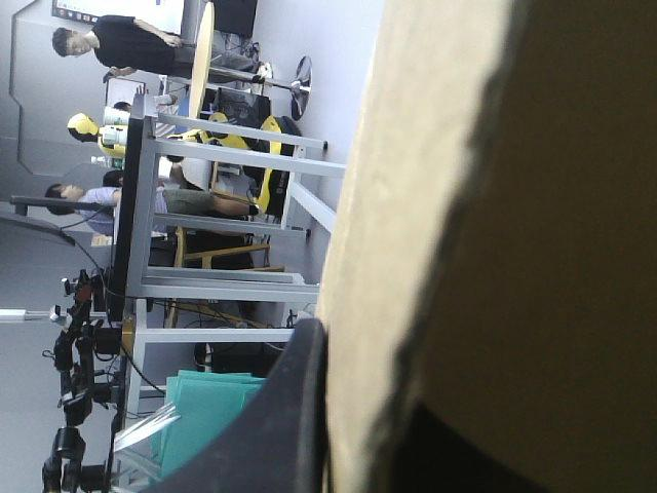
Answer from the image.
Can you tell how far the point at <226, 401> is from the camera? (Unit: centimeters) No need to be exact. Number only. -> 251
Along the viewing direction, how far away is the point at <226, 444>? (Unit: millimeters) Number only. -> 70
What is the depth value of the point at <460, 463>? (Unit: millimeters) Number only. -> 63
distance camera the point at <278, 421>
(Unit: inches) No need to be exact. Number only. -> 3
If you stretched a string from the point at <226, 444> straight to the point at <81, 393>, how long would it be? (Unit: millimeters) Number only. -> 3469
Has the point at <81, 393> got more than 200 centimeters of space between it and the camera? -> yes
